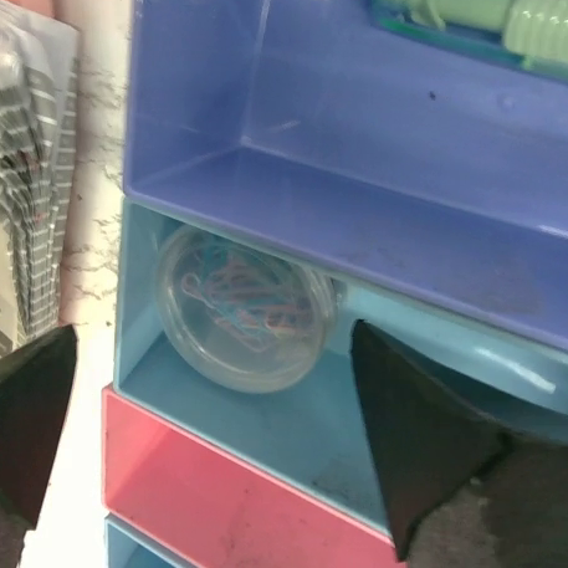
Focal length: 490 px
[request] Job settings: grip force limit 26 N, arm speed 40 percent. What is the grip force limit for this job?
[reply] 26 N
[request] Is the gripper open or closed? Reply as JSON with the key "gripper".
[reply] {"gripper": "open"}
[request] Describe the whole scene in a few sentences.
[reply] Several colored plastic bins are lined up on a white marbled surface, including purple-blue, light-blue and pink ones. A round clear container of colorful clips sits in a light-blue bin, and something green is at the top right. Dark gripper fingers reach in from the left and right, and a grey striped item lies at the left.
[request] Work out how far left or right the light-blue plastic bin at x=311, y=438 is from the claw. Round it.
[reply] Probably 3 cm right.
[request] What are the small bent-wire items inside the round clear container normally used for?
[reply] They look like paper clips, which are normally used to hold sheets of paper together.
